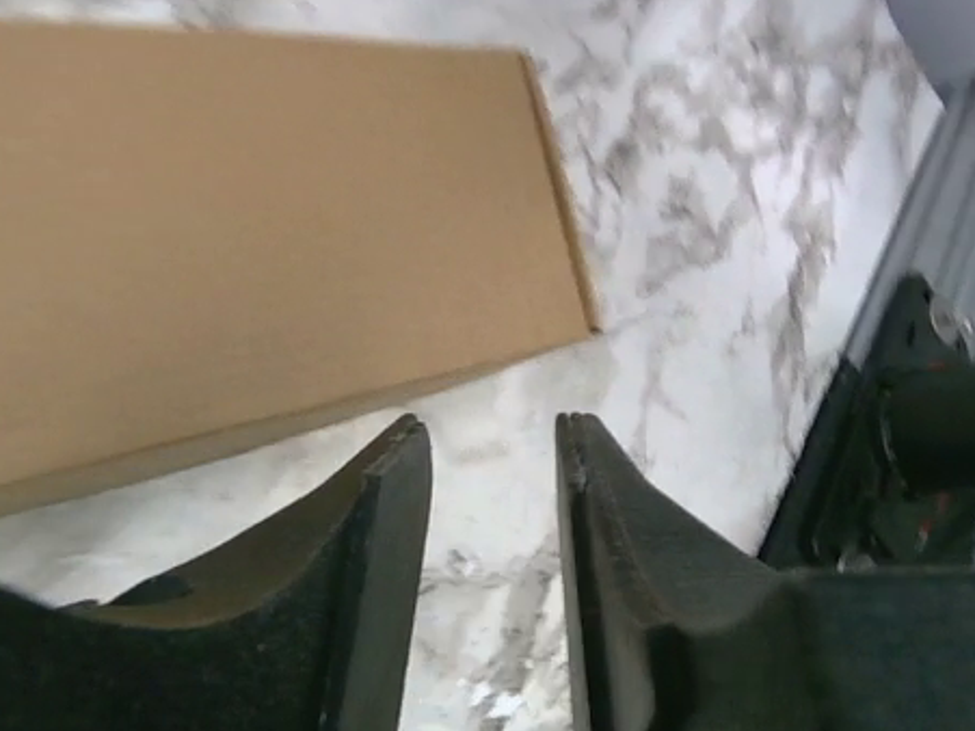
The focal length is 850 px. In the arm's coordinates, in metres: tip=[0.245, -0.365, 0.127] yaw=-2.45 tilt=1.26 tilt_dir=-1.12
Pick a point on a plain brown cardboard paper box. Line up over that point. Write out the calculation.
Plain brown cardboard paper box: pixel (139, 251)
Going straight down, the gripper lands at: (262, 491)
Gap right in the image: about -0.051 m
Gap up in the image: about 0.041 m
Image right, in the arm's axes = (cos(yaw), sin(yaw)) = (cos(-2.45), sin(-2.45)) = (-0.770, -0.638)
Image up, in the arm's axes = (-sin(yaw), cos(yaw)) = (0.638, -0.770)
Move = gap right * image right + gap up * image up = -0.051 * (-0.770, -0.638) + 0.041 * (0.638, -0.770) = (0.065, 0.001) m
New position = tip + move = (0.245, -0.365) + (0.065, 0.001) = (0.310, -0.364) m
Length of the move = sqrt(0.065^2 + 0.001^2) = 0.065 m
Lined up to begin with (within 0.02 m)? 0.065 >= 0.02, so no
